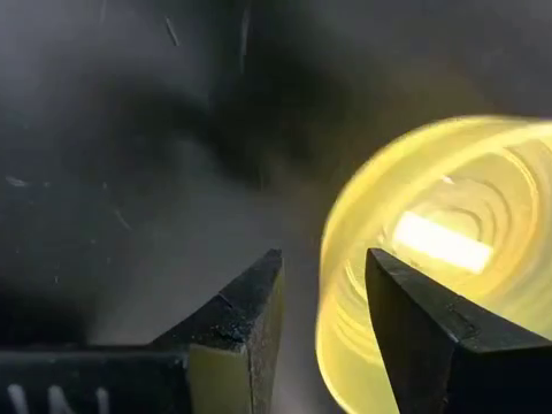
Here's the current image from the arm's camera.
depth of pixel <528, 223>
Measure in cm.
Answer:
15.4
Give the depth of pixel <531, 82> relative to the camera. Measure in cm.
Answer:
13.3
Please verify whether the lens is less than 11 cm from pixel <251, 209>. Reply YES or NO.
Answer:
NO
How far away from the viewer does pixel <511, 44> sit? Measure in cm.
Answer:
12.7
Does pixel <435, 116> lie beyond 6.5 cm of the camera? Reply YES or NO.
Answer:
YES
